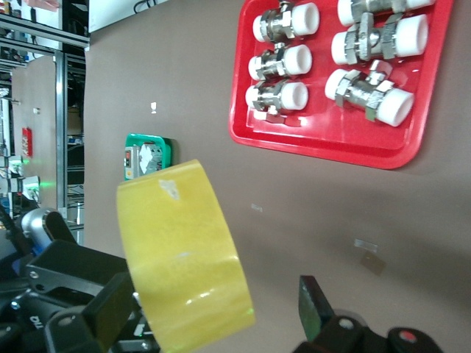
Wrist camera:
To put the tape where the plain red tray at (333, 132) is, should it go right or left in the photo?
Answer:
right
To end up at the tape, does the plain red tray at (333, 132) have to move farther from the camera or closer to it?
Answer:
closer
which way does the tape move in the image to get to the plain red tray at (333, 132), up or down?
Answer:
up
